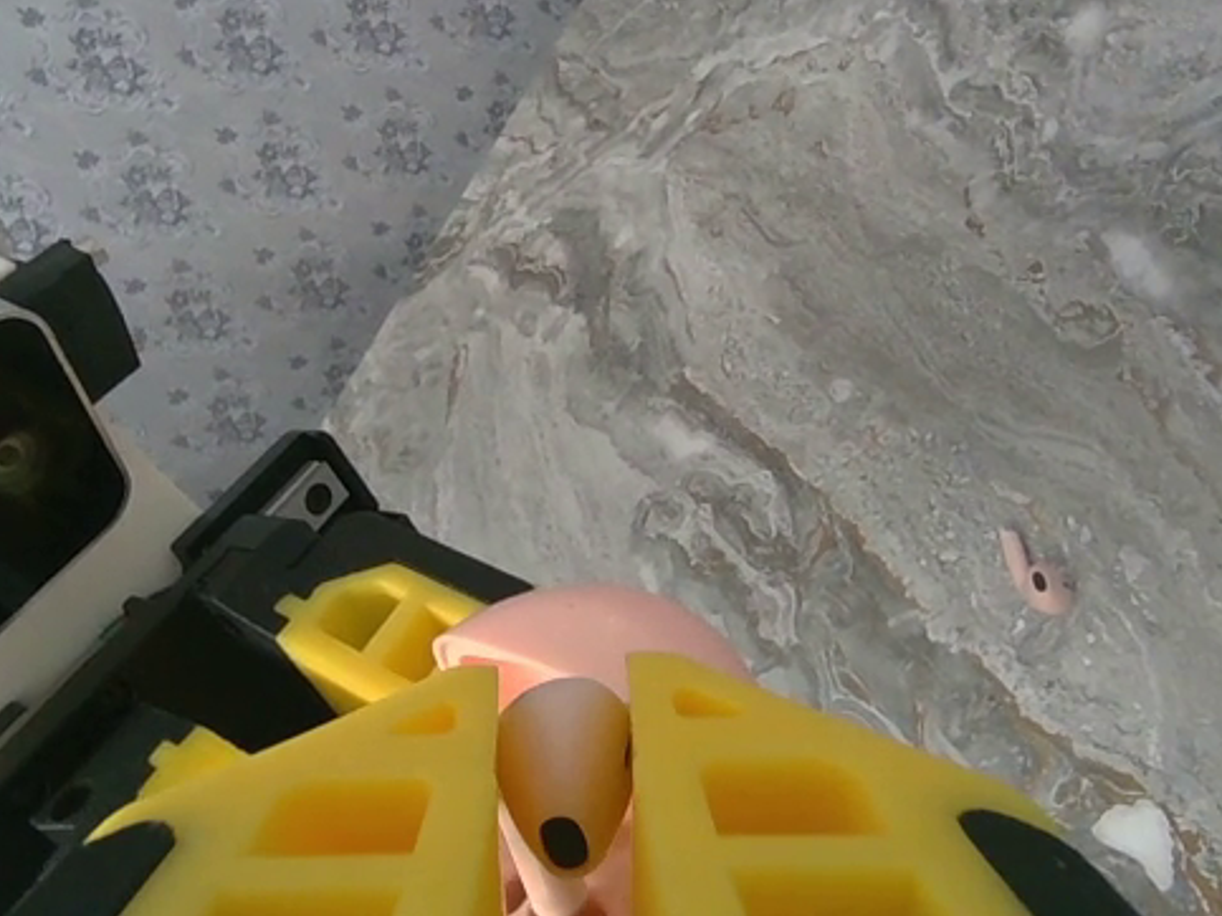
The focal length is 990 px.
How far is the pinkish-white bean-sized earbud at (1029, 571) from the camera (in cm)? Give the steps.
True span ≈ 2.9 cm
Endpoints: (999, 541), (1069, 611)
Span in the image = √((1069 - 999)² + (611 - 541)²) = 99 px
Depth = focal length · true span / span in the image = 990 · 2.9 / 99 = 29.0 cm
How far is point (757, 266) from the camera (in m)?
0.460
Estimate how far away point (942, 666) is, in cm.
32.5
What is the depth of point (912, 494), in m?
0.357
